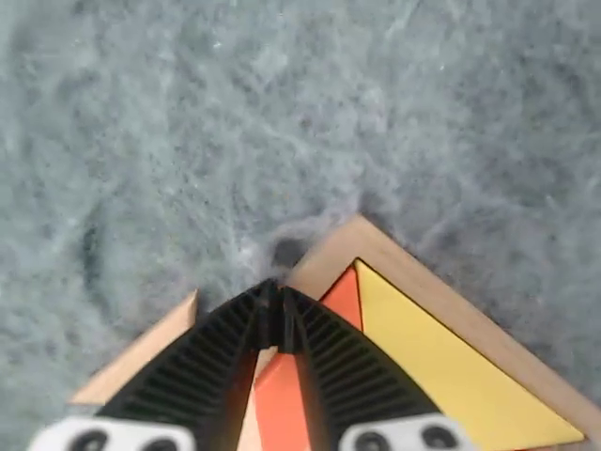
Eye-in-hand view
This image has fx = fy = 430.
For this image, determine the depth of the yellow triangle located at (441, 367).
13.6 cm
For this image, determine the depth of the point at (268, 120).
11.9 cm
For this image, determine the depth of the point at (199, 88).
11.6 cm
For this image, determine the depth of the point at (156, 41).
11.3 cm
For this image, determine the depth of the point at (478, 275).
13.4 cm
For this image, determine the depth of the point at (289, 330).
11.2 cm
